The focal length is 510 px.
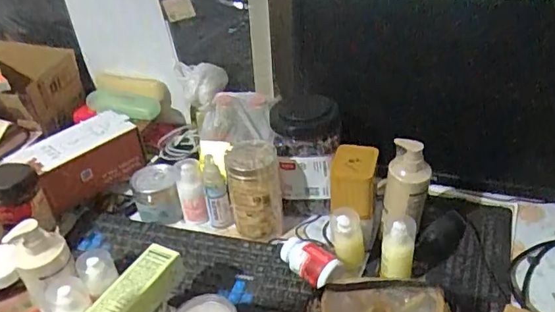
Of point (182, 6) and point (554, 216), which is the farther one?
point (182, 6)

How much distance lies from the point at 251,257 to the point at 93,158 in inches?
14.27

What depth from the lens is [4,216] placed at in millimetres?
765

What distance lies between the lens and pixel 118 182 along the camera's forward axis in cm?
95.9

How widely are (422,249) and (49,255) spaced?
530mm

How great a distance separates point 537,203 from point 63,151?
2.717 ft

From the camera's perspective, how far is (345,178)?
742 mm

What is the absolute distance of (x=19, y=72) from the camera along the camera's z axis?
1101mm

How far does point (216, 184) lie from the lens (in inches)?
32.66

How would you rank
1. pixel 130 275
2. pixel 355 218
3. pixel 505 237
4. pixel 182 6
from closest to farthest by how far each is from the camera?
pixel 130 275
pixel 355 218
pixel 505 237
pixel 182 6

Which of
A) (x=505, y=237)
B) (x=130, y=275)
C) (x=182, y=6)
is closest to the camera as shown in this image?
(x=130, y=275)

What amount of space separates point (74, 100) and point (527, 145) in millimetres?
870

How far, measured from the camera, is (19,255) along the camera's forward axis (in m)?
0.651

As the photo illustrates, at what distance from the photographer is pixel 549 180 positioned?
88.1 cm

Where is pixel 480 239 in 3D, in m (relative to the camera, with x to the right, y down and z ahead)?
(0.328, 0.134, 0.791)

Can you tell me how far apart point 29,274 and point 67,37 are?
587mm

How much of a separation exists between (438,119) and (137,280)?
1.876 feet

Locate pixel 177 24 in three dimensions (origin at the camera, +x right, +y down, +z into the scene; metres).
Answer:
(-0.201, -0.267, 1.058)

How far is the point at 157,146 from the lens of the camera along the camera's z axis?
1.007 m

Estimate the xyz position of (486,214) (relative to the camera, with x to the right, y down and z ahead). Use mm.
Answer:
(364, 102, 856)

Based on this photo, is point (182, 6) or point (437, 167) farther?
point (182, 6)

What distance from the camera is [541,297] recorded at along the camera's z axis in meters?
0.696
